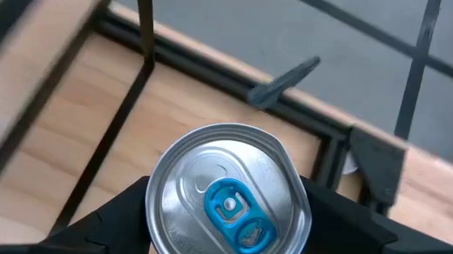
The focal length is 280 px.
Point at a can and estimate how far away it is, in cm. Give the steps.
Location: (228, 210)
Opposite edges: (153, 244), (298, 175)
Span in pixels = √((298 - 153)² + (244 - 175)²) = 161 px
Physical span ≈ 5.1 cm
Distance from the camera = focal length · physical span / span in pixels = 280 · 5.1 / 161 = 8.9 cm
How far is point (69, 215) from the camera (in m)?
0.24
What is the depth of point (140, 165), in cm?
26.2
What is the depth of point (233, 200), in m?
0.09
